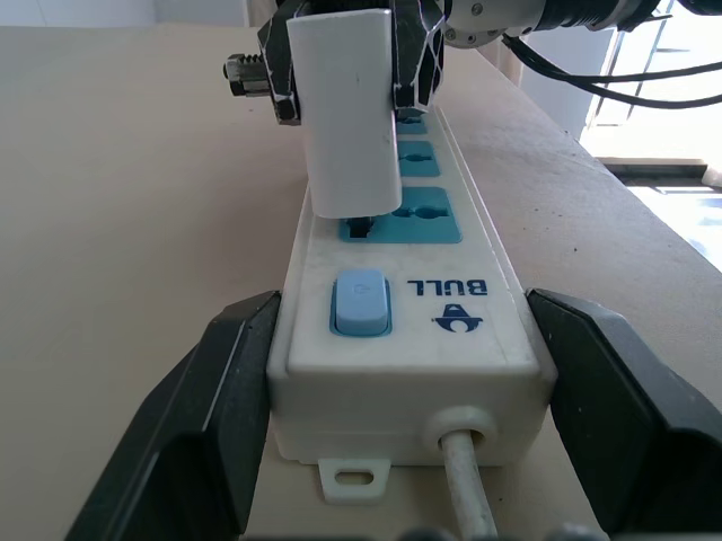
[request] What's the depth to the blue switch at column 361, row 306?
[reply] Somewhere near 3.7 in.
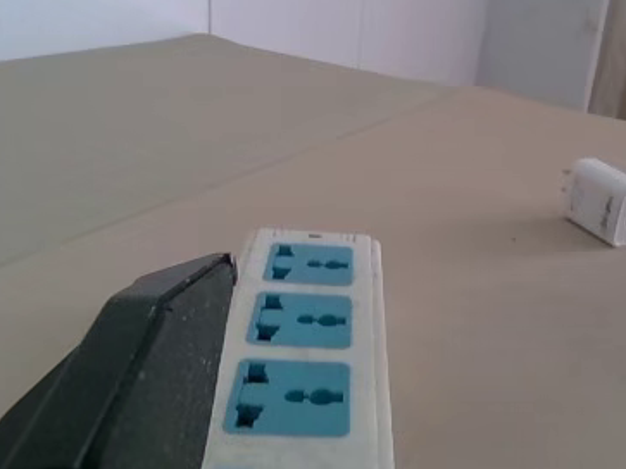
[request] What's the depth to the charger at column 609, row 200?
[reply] Somewhere near 14.4 in.
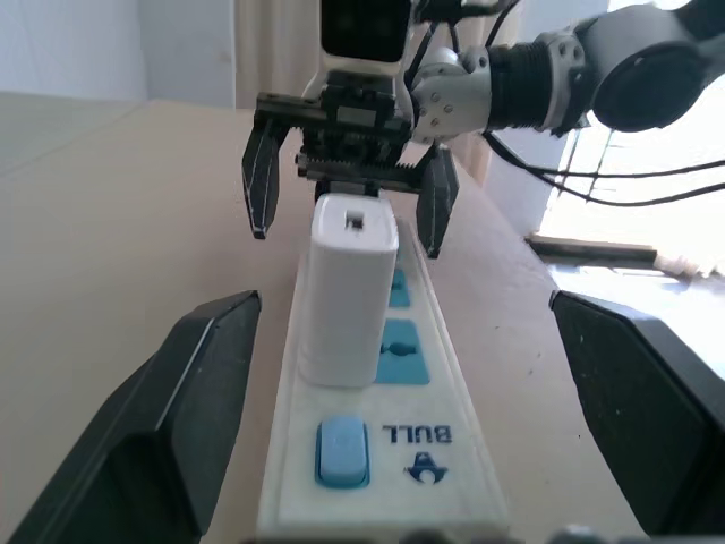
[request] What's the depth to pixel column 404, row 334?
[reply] Somewhere near 6.1 in.
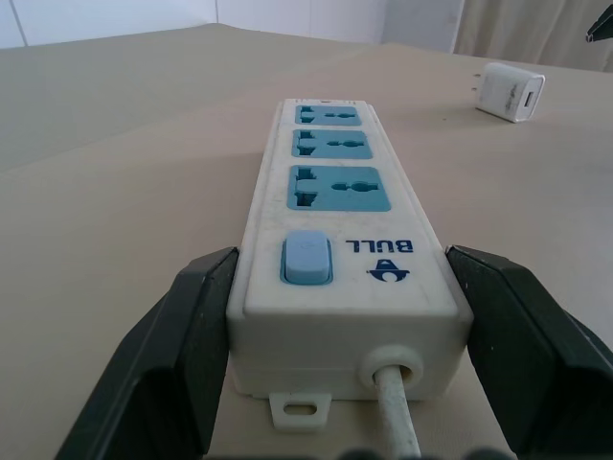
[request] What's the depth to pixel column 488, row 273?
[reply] Somewhere near 3.1 in.
